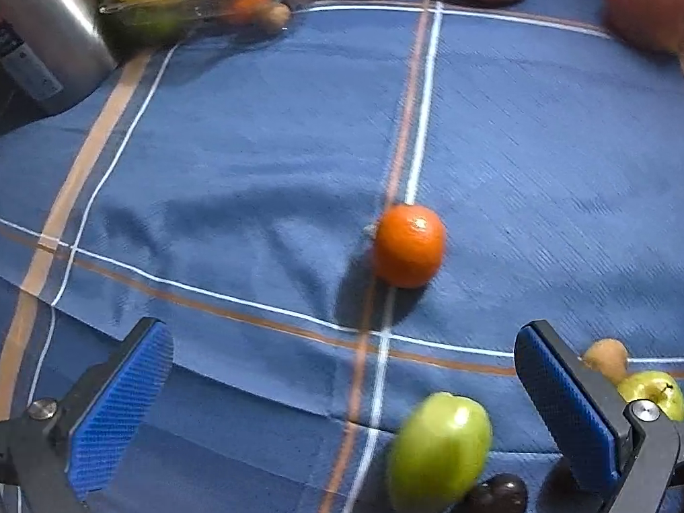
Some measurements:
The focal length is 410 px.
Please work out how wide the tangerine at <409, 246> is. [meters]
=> Roughly 0.030 m
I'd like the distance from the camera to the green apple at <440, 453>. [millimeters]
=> Roughly 123 mm
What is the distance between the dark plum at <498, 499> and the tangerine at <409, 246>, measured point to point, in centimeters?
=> Roughly 11.3 cm
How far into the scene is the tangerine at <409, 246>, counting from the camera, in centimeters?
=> Roughly 16.5 cm
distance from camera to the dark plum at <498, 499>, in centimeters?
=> Roughly 12.1 cm
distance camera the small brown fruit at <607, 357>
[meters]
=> Roughly 0.138 m
